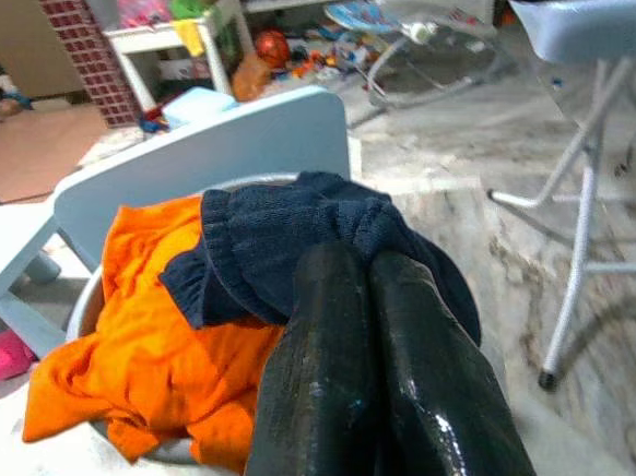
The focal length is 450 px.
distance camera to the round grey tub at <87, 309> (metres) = 0.428
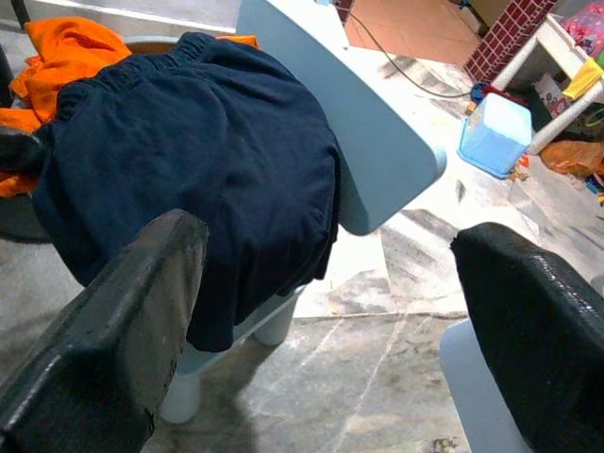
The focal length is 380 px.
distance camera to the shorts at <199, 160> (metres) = 0.344
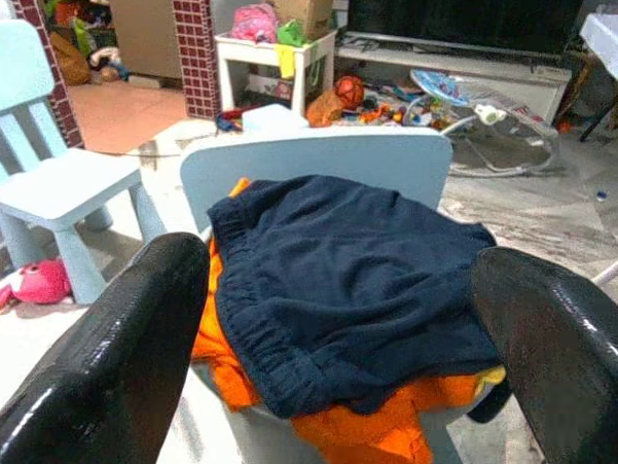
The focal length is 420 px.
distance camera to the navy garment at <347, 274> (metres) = 0.355
